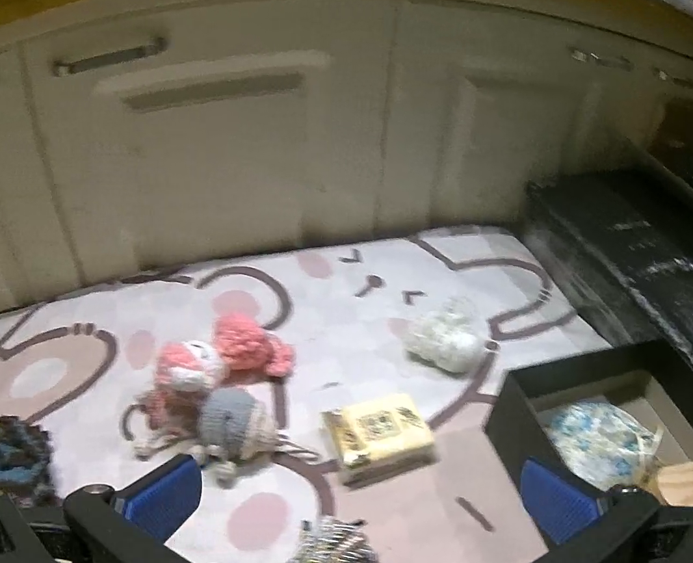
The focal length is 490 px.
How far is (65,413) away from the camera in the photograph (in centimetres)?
37.3

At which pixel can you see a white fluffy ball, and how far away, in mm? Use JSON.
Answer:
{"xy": [444, 337], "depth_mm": 420}

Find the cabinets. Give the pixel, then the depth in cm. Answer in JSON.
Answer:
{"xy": [233, 145], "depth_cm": 46.6}

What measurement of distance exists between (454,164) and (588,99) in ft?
0.69

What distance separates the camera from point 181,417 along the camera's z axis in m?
0.35

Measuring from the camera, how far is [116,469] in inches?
13.18

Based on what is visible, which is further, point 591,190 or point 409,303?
point 591,190

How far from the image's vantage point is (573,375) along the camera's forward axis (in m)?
0.38

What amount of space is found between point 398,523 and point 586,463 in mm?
155

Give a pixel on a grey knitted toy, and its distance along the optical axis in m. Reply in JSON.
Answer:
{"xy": [233, 422], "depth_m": 0.327}

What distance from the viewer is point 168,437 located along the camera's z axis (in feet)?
1.18

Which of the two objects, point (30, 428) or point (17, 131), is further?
point (17, 131)

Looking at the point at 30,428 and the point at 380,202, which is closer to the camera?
the point at 30,428

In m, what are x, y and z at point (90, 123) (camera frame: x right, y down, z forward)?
(-0.241, -0.157, 0.397)

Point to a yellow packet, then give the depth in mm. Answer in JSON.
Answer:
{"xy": [379, 435], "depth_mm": 344}

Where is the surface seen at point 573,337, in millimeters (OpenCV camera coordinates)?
(245, 55, 479)

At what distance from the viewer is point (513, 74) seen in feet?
1.63

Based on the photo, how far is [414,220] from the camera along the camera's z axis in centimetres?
59.8

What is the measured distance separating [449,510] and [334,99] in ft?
1.28

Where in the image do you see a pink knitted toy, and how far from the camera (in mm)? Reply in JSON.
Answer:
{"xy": [244, 346], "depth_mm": 395}

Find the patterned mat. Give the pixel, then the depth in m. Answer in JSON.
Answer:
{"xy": [350, 288], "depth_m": 0.516}

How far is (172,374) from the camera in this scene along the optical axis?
0.33 m

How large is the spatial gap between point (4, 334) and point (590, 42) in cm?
75.6
